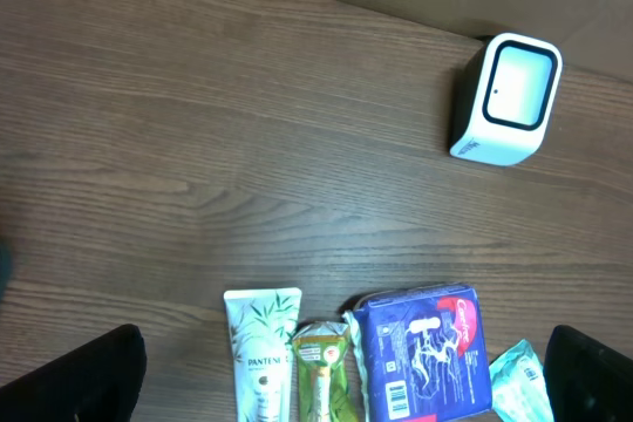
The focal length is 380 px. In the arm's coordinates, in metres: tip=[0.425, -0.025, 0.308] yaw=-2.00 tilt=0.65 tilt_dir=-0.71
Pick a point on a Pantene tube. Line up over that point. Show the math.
Pantene tube: at (261, 310)
Going straight down, the gripper lands at: (274, 291)
Gap right in the picture ≈ -0.013 m
Gap up in the picture ≈ -0.018 m
Picture right, in the arm's axes = (cos(yaw), sin(yaw)) = (cos(-2.00), sin(-2.00)) = (-0.416, -0.909)
Picture up, in the arm's axes = (-sin(yaw), cos(yaw)) = (0.909, -0.416)
Move = gap right × picture right + gap up × picture up = -0.013 × (-0.416, -0.909) + (-0.018) × (0.909, -0.416) = (-0.011, 0.019) m
New position = tip + move = (0.425, -0.025) + (-0.011, 0.019) = (0.414, -0.006) m
Length of the move = √((-0.011)² + 0.019²) = 0.022 m
Already lined up (within 0.02 m)? 0.022 ≥ 0.02, so no
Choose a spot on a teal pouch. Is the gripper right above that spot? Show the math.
Teal pouch: at (519, 392)
Going straight down, the gripper lands at: (274, 291)
Gap right in the picture ≈ 0.268 m
Gap up in the picture ≈ -0.108 m
Picture right, in the arm's axes = (cos(yaw), sin(yaw)) = (cos(-2.00), sin(-2.00)) = (-0.416, -0.909)
Picture up, in the arm's axes = (-sin(yaw), cos(yaw)) = (0.909, -0.416)
Move = gap right × picture right + gap up × picture up = 0.268 × (-0.416, -0.909) + (-0.108) × (0.909, -0.416) = (-0.210, -0.199) m
New position = tip + move = (0.425, -0.025) + (-0.210, -0.199) = (0.215, -0.224) m
Length of the move = √((-0.210)² + (-0.199)²) = 0.289 m
Lined up (within 0.02 m)? 0.289 ≥ 0.02, so no
